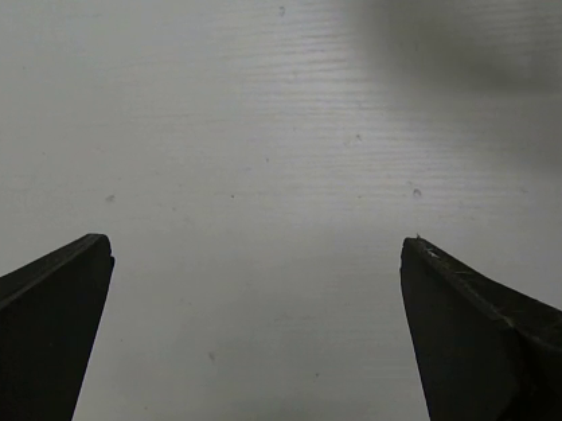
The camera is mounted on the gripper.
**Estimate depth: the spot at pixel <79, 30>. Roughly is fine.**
30cm.

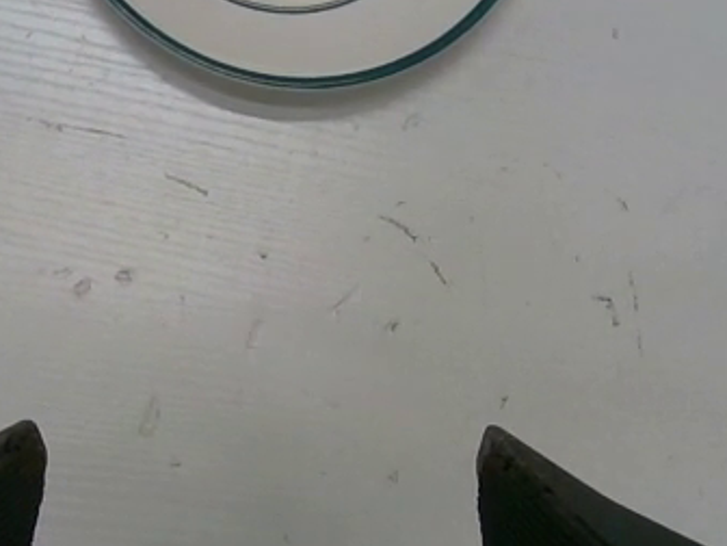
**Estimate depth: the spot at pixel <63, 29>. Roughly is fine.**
30cm.

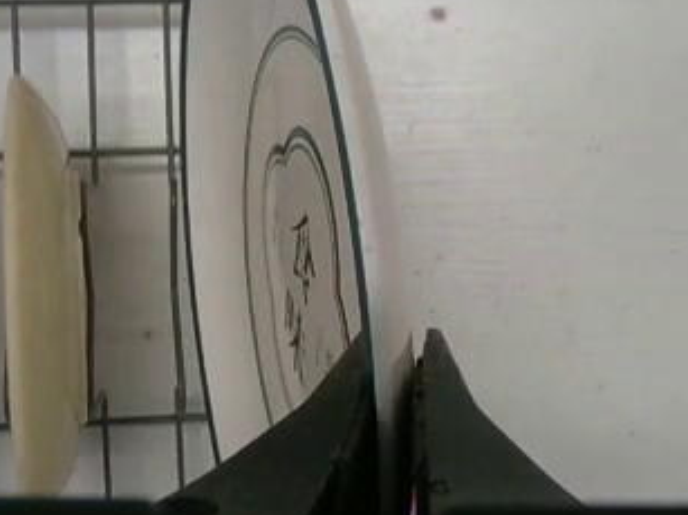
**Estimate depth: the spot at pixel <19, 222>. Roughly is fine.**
25cm.

